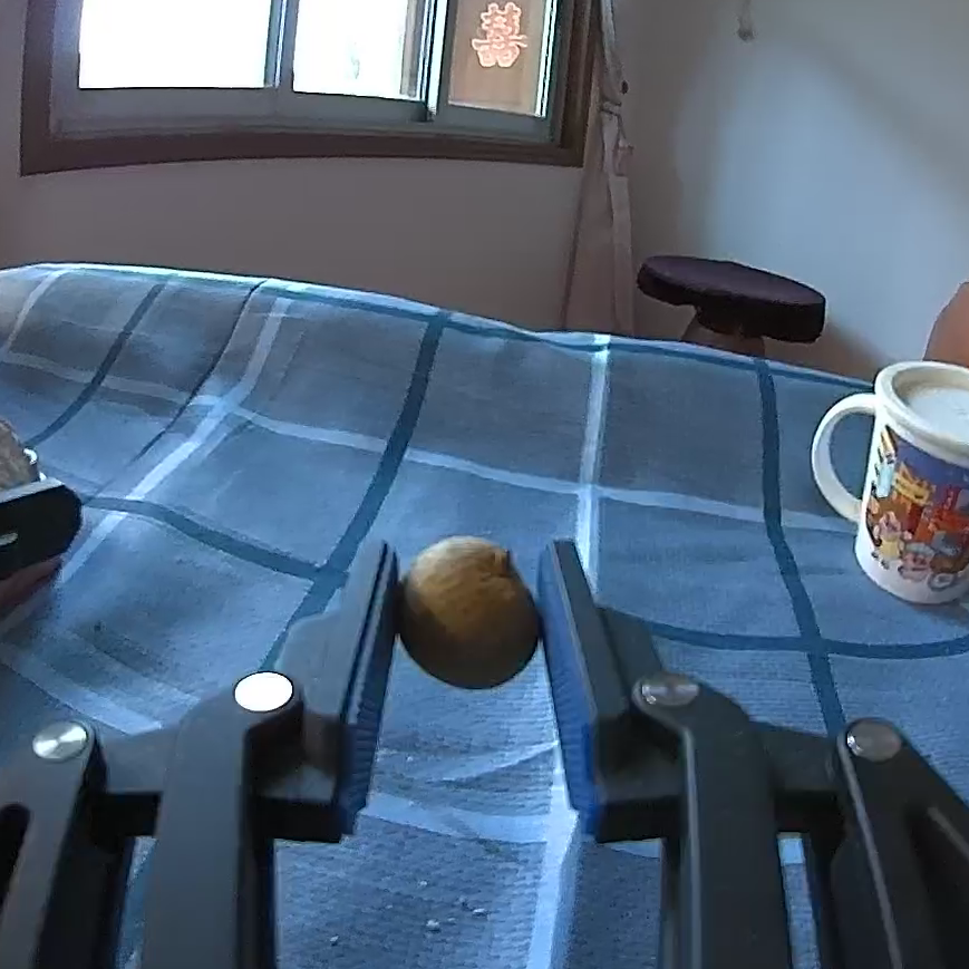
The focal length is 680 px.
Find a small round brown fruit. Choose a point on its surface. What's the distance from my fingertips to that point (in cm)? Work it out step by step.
Where the fingertips would meet: at (466, 576), depth ≈ 12.9 cm
Small round brown fruit: at (468, 610), depth ≈ 10.7 cm
Ahead = object depth - fingertip depth = 10.7 - 12.9 = -2.2 cm
Right of the fingertips ≈ 0.0 cm
Down from the fingertips ≈ -0.1 cm
Distance = sqrt(ahead^2 + right^2 + down^2) = sqrt((-2.2)^2 + 0.0^2 + (-0.1)^2) = 2.2 cm
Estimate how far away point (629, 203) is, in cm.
241.0
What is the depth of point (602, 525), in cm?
31.9
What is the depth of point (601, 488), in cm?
35.1
